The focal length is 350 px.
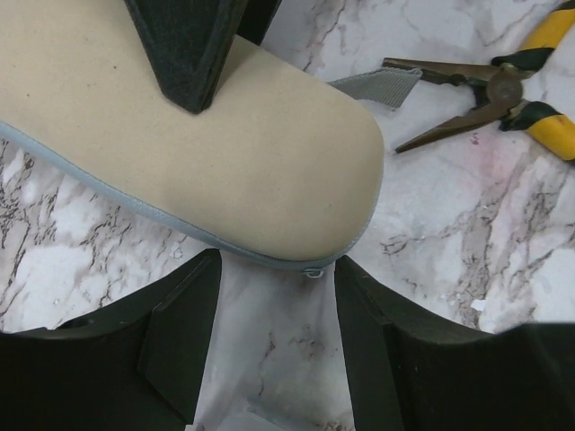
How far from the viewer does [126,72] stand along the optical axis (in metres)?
0.112

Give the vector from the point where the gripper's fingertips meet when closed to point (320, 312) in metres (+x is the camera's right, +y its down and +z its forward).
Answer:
(0.021, 0.025, 0.015)

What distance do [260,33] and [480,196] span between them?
0.129 m

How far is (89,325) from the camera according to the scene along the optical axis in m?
0.072

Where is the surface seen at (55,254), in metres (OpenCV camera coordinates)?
(-0.106, 0.016, 0.157)

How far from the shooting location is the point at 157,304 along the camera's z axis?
0.089 meters

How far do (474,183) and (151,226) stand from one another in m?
0.159

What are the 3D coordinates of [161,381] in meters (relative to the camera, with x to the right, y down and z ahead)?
(-0.031, 0.039, 0.085)

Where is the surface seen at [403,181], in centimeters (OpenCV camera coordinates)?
(5.6, -1.9, 17.3)

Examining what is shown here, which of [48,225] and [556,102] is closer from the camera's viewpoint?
[48,225]

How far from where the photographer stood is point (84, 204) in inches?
6.28

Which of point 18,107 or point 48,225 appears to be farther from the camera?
point 48,225

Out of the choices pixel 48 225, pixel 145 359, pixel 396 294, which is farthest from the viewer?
pixel 48 225

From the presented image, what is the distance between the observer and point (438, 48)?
0.179m

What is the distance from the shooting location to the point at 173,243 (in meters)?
0.162

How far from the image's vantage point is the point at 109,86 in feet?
0.365

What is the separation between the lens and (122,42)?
0.113 m

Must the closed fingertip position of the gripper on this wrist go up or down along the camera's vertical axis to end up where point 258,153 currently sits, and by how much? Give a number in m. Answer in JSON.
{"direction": "up", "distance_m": 0.039}

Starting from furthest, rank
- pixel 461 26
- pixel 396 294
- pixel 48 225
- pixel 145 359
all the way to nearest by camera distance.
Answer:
1. pixel 461 26
2. pixel 48 225
3. pixel 396 294
4. pixel 145 359

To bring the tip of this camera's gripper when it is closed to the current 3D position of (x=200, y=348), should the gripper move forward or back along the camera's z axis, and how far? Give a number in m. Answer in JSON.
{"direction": "back", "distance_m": 0.028}

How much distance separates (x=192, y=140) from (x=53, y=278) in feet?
0.336

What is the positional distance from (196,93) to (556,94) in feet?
0.612

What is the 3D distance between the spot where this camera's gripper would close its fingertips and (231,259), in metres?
0.025

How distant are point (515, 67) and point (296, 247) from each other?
0.481 ft

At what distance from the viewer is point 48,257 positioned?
15.7 centimetres

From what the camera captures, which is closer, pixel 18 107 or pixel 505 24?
pixel 18 107
